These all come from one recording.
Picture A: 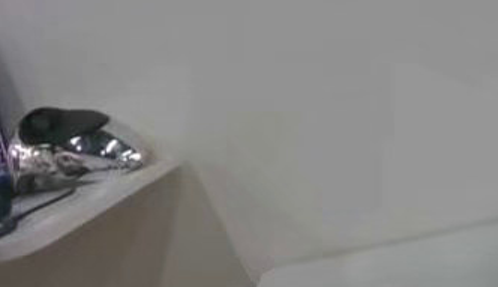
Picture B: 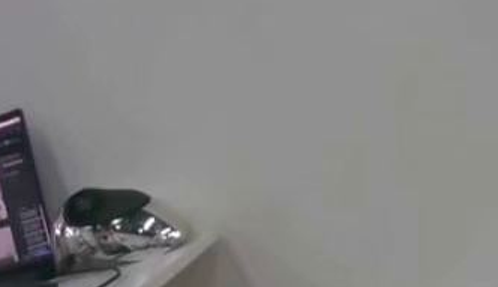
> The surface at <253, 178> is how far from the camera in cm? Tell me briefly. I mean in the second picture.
Looks like 74.4 centimetres.
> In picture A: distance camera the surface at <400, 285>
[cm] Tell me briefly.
I'd estimate 57.7 centimetres.
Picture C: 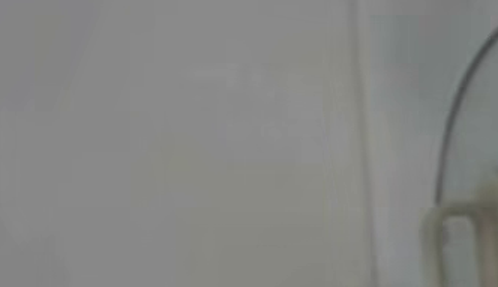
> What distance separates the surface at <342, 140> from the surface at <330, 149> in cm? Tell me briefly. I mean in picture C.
Estimated: 2.0 centimetres.
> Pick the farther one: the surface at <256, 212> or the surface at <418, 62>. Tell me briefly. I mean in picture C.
The surface at <256, 212> is farther.
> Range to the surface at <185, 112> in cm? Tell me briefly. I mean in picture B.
Its depth is about 76.4 centimetres.
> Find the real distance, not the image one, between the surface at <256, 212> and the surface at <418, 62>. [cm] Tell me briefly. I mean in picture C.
Close to 29.4 centimetres.
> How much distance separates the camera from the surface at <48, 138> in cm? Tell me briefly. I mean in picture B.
About 83.3 centimetres.
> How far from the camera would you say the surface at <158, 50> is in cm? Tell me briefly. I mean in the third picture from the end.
About 75.3 centimetres.
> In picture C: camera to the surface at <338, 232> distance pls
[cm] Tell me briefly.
62.6 centimetres, roughly.
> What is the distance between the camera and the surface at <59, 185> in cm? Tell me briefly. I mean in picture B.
About 83.4 centimetres.
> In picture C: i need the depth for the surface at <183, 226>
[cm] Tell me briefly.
Around 62.6 centimetres.
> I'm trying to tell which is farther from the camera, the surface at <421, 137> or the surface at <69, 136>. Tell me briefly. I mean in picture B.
The surface at <69, 136> lies farther out.
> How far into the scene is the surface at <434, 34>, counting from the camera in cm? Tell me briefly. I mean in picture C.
38.9 centimetres.
